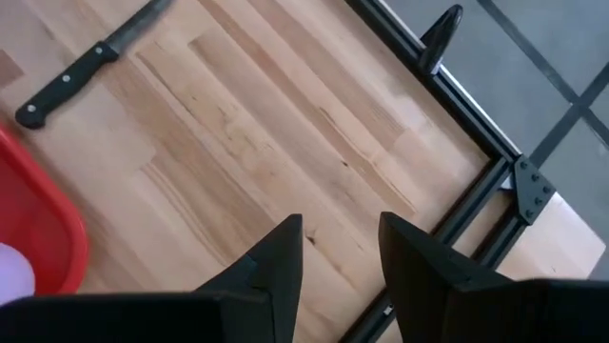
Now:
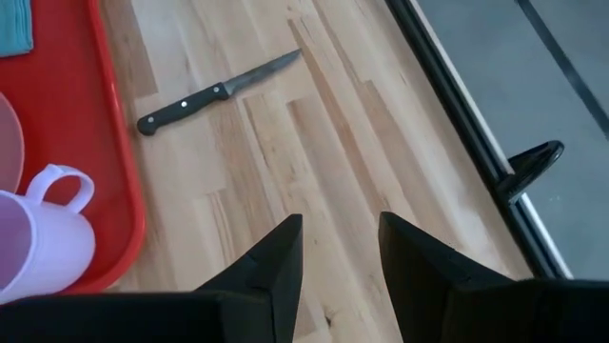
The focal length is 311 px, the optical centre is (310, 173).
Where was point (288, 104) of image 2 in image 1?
[190, 44]
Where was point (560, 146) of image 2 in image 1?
[460, 8]
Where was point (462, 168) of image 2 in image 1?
[383, 57]
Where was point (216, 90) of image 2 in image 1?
[99, 51]
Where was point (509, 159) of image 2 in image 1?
[420, 38]
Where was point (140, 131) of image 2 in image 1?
[24, 126]
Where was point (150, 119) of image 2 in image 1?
[31, 108]
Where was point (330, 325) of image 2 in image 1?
[313, 242]
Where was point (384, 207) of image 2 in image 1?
[323, 116]
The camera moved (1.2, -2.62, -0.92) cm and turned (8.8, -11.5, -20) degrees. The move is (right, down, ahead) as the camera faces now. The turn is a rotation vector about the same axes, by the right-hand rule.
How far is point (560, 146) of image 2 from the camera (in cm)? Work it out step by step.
Same point in image 1: (460, 8)
Lens distortion: small
With the camera's turn undone = (460, 8) rotated by (-8.8, 11.5, 20) degrees = (579, 121)
Disparity in y = 121 − 146 = -25 px
Pixels from centre = 121 − 173 = -52 px
Depth = (focal length × move down − pixels from centre × move ahead) ÷ disparity = (311 × (-2.62) − (-52) × (-0.92)) ÷ (-25) = (-814.82 − 47.84) ÷ (-25) = -862.66 ÷ (-25) = 34.5 cm
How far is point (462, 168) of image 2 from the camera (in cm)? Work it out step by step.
Same point in image 1: (383, 57)
Lens distortion: small
With the camera's turn undone = (383, 57) rotated by (-8.8, 11.5, 20) degrees = (477, 145)
Disparity in y = 145 − 168 = -23 px
Pixels from centre = 145 − 173 = -28 px
Depth = (focal length × move down − pixels from centre × move ahead) ÷ disparity = (311 × (-2.62) − (-28) × (-0.92)) ÷ (-23) = (-814.82 − 25.76) ÷ (-23) = -840.58 ÷ (-23) = 36.5 cm
